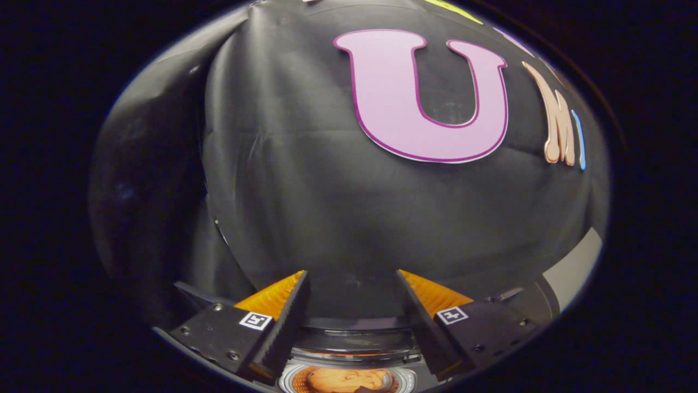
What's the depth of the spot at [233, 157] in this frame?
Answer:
Approximately 0.235 meters
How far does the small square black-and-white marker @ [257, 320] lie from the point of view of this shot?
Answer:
Approximately 0.060 meters
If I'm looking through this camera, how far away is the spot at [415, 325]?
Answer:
Approximately 0.077 meters
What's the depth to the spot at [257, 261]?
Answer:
Approximately 0.311 meters
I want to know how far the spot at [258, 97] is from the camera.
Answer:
Approximately 0.216 meters
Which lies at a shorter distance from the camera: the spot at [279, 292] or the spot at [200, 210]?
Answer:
The spot at [279, 292]
